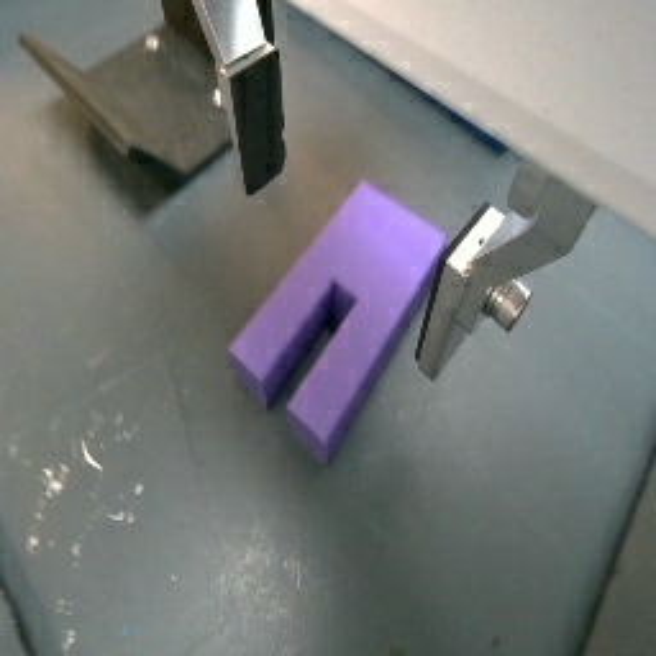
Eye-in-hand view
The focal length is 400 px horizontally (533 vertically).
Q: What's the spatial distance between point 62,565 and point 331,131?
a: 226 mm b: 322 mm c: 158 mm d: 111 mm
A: a
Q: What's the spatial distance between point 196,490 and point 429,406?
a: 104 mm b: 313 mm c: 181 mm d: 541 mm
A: a
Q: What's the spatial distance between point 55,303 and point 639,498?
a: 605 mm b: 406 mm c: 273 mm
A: c
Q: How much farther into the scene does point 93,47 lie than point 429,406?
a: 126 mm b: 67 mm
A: a
